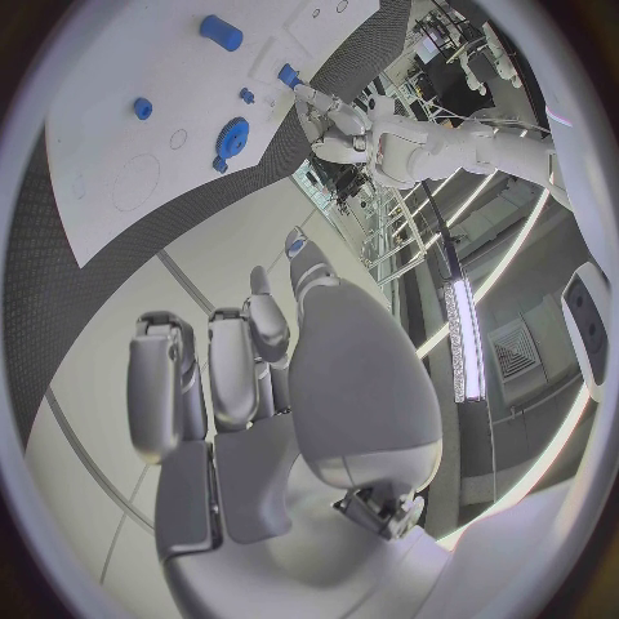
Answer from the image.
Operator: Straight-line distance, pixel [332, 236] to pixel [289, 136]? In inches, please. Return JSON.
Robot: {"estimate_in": 38}
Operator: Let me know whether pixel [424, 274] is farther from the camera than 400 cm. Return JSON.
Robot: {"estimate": false}
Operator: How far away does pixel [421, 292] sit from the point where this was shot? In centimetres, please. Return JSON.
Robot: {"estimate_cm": 276}
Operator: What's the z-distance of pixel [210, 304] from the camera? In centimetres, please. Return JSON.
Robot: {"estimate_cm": 84}
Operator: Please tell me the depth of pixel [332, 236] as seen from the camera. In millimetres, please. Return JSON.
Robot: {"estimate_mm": 1324}
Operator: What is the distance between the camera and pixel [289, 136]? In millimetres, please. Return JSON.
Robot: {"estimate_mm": 389}
